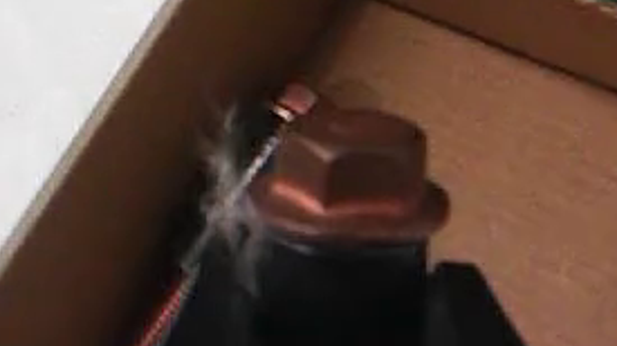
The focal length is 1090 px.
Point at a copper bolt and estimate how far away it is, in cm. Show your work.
Position in the image: (346, 180)
Edge pixels: (348, 111), (348, 241)
Size in the image = 241 - 111 = 130 px
Real size ≈ 1.3 cm
Distance = focal length · real size / size in the image = 1090 · 1.3 / 130 = 10.9 cm
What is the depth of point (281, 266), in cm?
10.4
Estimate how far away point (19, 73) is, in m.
0.29
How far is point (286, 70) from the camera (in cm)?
25.2
